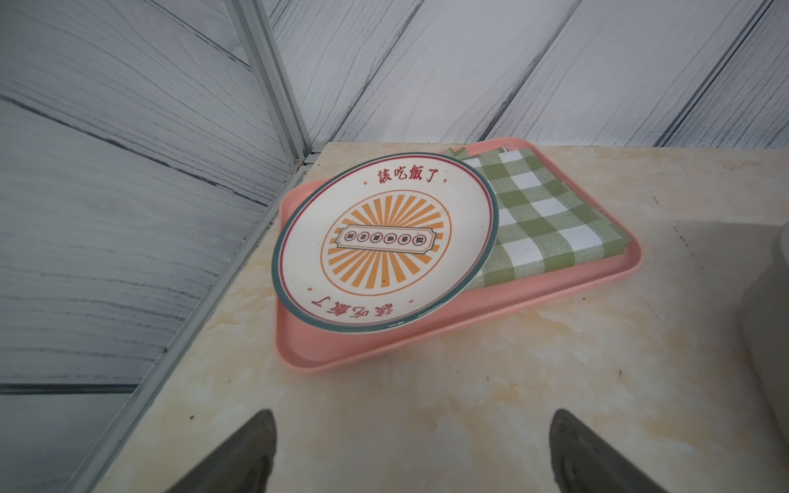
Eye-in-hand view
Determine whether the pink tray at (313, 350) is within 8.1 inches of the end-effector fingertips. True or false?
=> True
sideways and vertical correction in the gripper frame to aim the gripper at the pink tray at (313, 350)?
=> 2.5 inches left, 2.3 inches down
